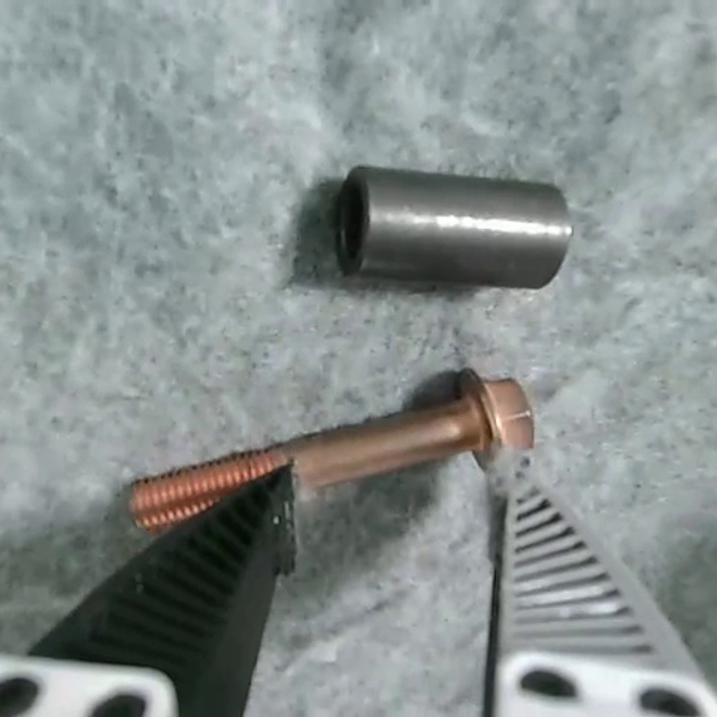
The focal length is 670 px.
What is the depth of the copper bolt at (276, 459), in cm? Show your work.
True size ~ 7.0 cm
Opposite edges: (132, 492), (527, 402)
Apparent size = sqrt((527 - 132)**2 + (492 - 402)**2) = 405 px
Depth = focal length * true size / apparent size = 670 * 7.0 / 405 = 11.6 cm
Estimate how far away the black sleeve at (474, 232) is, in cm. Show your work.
True size ~ 3.6 cm
Opposite edges: (337, 219), (569, 241)
Apparent size = sqrt((569 - 337)**2 + (241 - 219)**2) = 233 px
Depth = focal length * true size / apparent size = 670 * 3.6 / 233 = 10.4 cm
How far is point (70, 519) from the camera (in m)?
0.113
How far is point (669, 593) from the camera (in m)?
0.166
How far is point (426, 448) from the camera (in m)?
0.120
